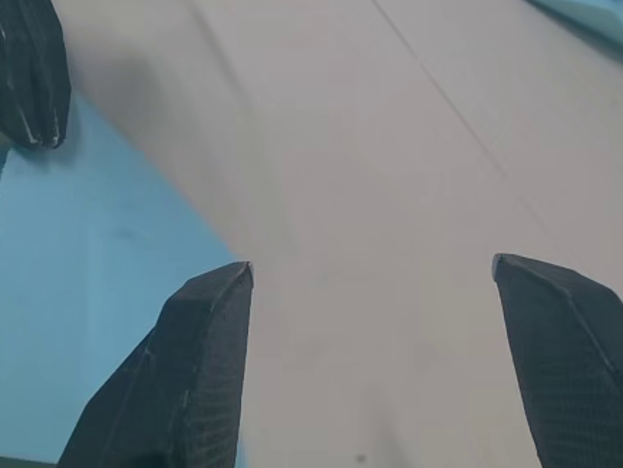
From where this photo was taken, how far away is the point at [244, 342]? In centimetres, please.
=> 9.5 cm
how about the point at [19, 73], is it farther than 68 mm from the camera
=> yes
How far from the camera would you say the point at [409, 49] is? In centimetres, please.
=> 36.8 cm
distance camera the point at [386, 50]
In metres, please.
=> 0.355 m
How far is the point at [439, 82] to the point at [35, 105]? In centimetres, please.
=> 25.9 cm
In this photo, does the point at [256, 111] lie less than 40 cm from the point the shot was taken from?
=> yes
